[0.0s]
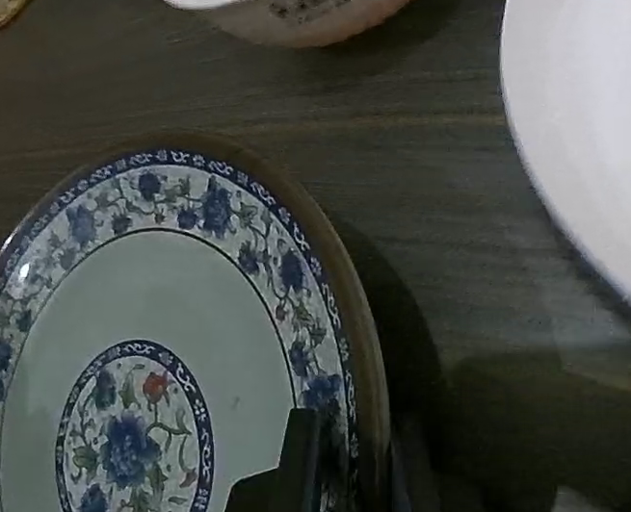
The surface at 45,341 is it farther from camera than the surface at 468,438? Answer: yes
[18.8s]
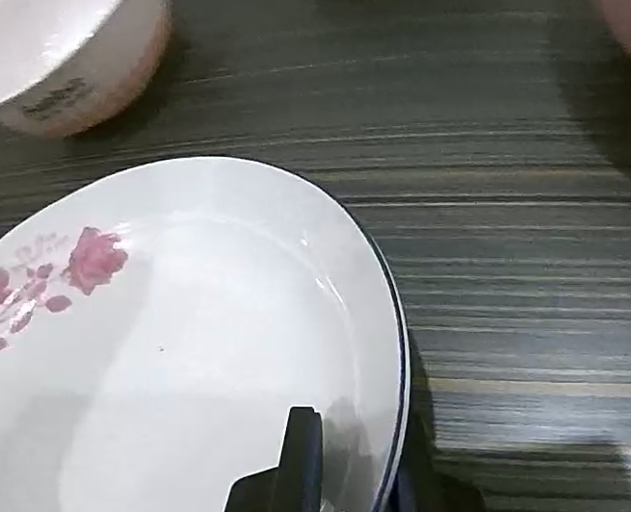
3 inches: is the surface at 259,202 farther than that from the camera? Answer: yes
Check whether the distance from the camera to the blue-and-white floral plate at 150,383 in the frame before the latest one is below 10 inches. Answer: yes
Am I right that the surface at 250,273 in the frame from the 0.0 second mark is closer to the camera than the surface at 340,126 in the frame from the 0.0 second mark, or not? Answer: yes
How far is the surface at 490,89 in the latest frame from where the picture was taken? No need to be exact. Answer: about 8 inches
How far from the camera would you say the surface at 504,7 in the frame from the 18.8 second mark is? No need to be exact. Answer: about 9 inches
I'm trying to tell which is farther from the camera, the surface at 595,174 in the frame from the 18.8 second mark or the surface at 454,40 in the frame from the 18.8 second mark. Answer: the surface at 454,40 in the frame from the 18.8 second mark
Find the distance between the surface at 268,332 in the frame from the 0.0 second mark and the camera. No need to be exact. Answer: about 5 inches
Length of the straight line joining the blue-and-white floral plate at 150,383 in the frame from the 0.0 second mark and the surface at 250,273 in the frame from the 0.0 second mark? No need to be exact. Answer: about 2 inches
